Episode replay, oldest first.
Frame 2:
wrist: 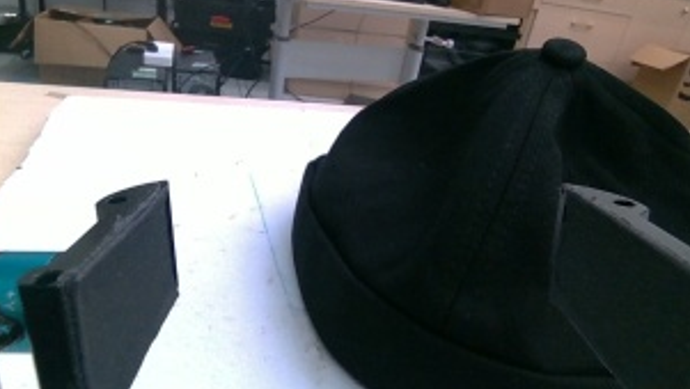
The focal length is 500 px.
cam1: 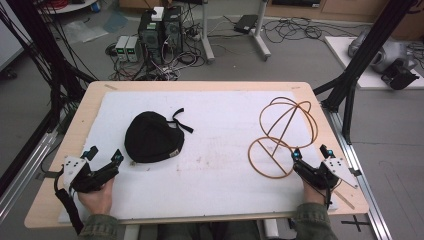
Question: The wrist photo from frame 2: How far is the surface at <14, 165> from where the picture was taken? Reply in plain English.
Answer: The distance from the camera to the surface at <14, 165> is 30.4 centimeters.

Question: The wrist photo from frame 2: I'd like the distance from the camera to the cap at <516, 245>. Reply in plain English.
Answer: The distance from the camera to the cap at <516, 245> is 16.3 centimeters.

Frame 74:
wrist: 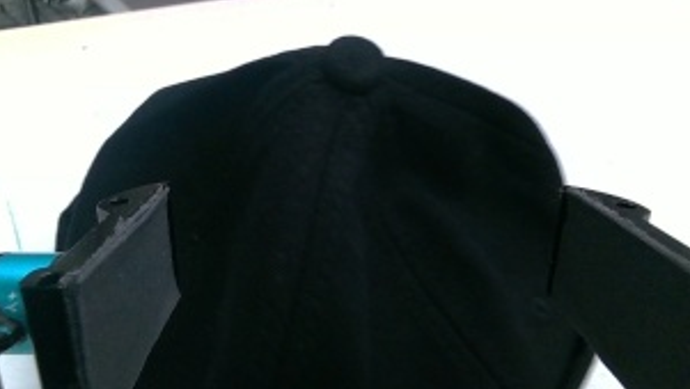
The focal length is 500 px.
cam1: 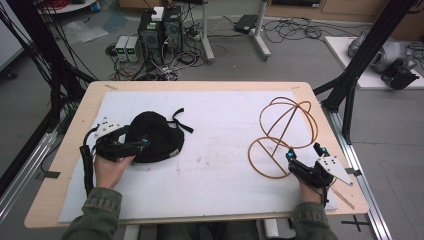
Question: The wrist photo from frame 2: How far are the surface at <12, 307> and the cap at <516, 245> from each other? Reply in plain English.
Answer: The actual distance between the surface at <12, 307> and the cap at <516, 245> is close to 13.9 centimeters.

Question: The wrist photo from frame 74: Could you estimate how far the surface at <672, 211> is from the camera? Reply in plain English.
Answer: Looking through the camera, the surface at <672, 211> is about 28.4 centimeters away.

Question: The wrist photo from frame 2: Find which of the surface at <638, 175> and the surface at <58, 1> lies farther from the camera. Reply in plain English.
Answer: Between the surface at <58, 1> and the surface at <638, 175>, the one that lies farther from the camera is the surface at <58, 1>.

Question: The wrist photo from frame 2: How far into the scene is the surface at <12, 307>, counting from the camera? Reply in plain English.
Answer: The camera's distance to the surface at <12, 307> comes out to 7.1 centimeters.

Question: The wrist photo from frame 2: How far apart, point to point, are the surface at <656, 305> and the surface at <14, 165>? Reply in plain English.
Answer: The distance from the surface at <656, 305> to the surface at <14, 165> is 34.5 centimeters.

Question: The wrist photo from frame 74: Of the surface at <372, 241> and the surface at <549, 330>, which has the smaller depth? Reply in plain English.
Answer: Measured from the camera, the closer of the surface at <372, 241> and the surface at <549, 330> is the surface at <372, 241>.

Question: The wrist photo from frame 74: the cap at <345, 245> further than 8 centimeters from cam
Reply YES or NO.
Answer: YES

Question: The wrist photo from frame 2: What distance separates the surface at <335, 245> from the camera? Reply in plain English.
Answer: The surface at <335, 245> has a depth from the camera of 19.9 centimeters.

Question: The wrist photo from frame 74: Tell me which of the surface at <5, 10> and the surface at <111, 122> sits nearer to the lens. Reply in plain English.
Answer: When the surface at <5, 10> and the surface at <111, 122> are compared by distance to the camera, the closer is the surface at <111, 122>.

